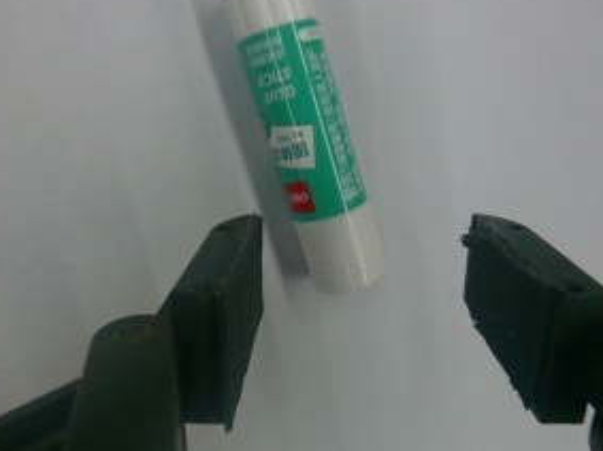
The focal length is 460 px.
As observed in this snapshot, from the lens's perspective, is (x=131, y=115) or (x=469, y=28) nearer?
(x=131, y=115)

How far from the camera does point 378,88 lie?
165mm

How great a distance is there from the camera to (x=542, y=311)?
2.91 inches

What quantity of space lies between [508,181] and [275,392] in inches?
5.02

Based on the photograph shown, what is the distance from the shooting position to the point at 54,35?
12.6 cm

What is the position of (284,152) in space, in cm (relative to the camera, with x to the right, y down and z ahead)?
(-0.5, -2.1, 13.5)

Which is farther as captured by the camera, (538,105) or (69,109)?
(538,105)

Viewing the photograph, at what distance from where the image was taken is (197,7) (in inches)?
5.46

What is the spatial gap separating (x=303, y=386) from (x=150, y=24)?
0.129m

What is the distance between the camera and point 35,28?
0.125 meters

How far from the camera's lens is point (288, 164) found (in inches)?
5.37

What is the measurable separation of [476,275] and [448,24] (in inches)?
4.52

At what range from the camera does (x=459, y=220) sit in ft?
0.610

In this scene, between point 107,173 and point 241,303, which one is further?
point 107,173

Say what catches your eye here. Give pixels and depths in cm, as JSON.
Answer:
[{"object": "glue stick", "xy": [310, 128], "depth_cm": 13.1}]

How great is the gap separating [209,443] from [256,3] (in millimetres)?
139

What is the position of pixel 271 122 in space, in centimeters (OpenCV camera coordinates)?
(-0.8, -3.0, 13.4)

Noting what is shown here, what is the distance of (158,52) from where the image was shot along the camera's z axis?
0.448 feet
